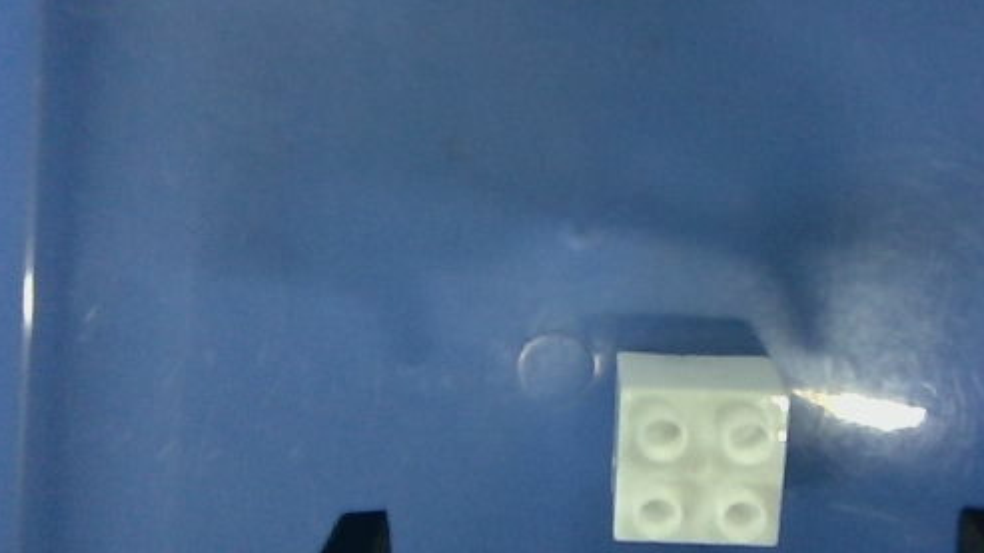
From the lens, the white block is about 7 inches away.
